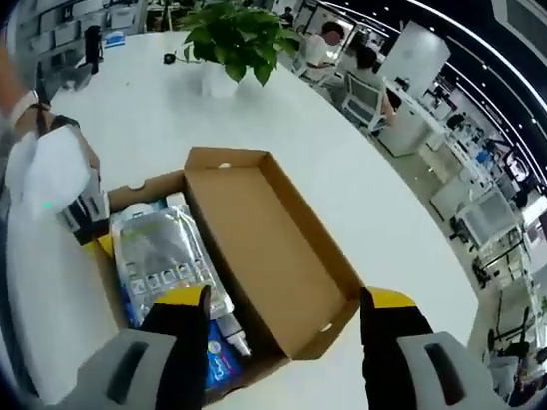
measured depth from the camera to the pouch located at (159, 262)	0.22 m
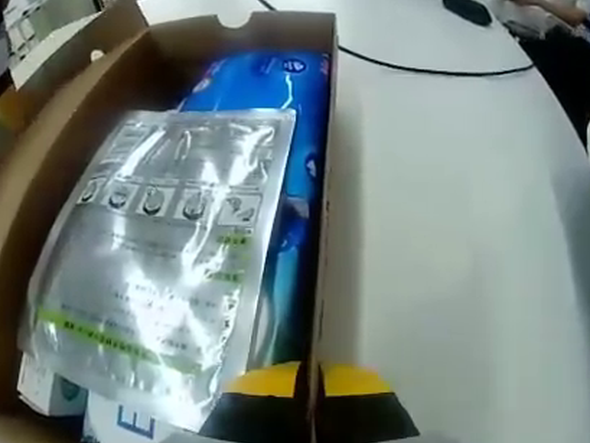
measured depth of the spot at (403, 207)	0.20 m
